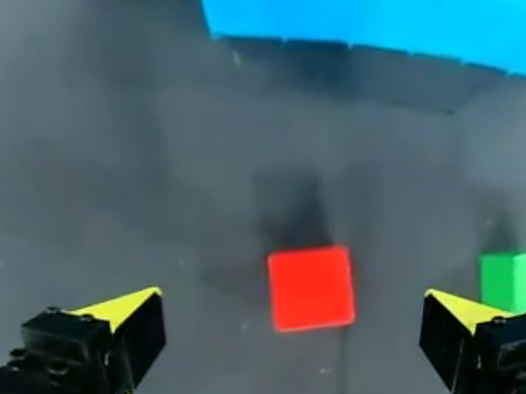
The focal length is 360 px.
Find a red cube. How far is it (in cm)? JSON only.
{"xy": [308, 278], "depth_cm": 12.7}
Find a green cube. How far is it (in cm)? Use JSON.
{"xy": [520, 278], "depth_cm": 13.3}
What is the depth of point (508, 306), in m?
0.135
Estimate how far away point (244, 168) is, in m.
0.163
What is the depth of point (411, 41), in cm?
17.1
